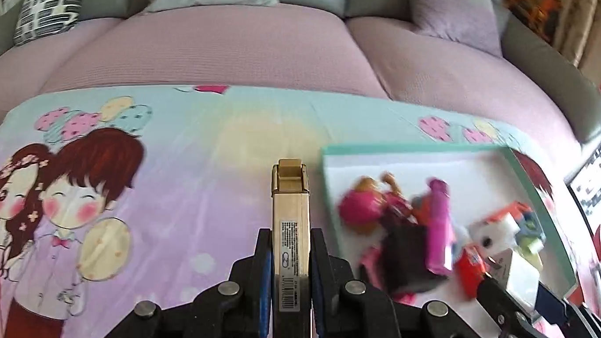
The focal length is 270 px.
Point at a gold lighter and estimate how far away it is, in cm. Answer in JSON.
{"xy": [291, 320], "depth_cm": 9.4}
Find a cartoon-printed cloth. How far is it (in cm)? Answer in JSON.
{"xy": [103, 199], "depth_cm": 23.0}
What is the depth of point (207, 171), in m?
0.267
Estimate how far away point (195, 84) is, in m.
0.395
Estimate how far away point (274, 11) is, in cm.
64.2
